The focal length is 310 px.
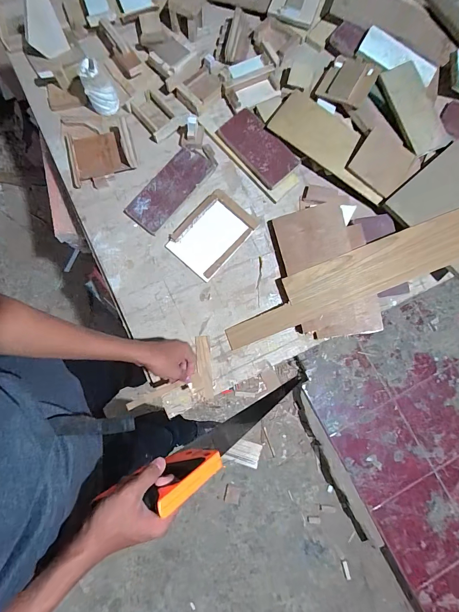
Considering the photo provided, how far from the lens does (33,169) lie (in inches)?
60.84

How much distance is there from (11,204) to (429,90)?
177.8cm

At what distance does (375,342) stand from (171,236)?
988 millimetres

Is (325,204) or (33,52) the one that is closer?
(325,204)

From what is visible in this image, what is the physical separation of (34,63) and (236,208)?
67.5cm

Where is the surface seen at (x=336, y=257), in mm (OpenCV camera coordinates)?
(237, -106, 691)

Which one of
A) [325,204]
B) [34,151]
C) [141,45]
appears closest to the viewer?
[325,204]

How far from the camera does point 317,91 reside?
0.767m

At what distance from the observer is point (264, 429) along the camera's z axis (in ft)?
4.409

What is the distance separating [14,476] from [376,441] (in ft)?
4.204

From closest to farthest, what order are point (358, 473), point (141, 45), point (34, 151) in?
point (141, 45)
point (358, 473)
point (34, 151)

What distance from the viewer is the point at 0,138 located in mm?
1568

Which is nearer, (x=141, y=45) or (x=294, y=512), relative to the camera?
(x=141, y=45)

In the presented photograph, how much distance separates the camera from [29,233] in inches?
62.45

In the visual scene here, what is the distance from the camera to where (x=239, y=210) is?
2.430ft

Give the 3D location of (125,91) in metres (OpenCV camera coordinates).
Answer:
(-0.268, -0.551, 0.806)

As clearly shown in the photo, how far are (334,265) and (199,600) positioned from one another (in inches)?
54.89

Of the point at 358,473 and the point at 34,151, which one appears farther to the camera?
the point at 34,151

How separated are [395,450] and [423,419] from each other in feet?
0.574

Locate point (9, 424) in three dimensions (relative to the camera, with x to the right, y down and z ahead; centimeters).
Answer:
(-22.3, 12.0, 31.8)

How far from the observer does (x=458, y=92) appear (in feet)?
2.546

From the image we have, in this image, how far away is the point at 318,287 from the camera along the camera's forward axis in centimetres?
68.8

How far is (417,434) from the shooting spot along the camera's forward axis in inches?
49.03
